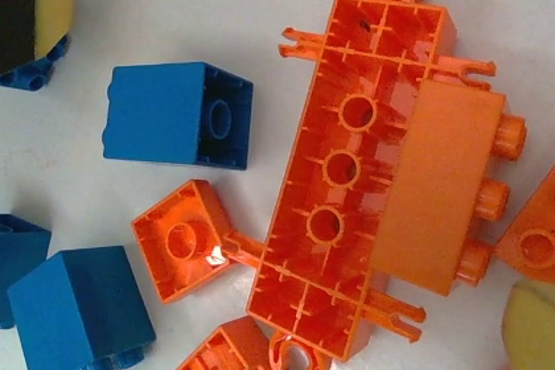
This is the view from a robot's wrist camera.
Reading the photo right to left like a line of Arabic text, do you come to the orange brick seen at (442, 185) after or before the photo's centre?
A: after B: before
B
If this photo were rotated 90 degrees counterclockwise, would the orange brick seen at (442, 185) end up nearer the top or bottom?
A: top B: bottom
A
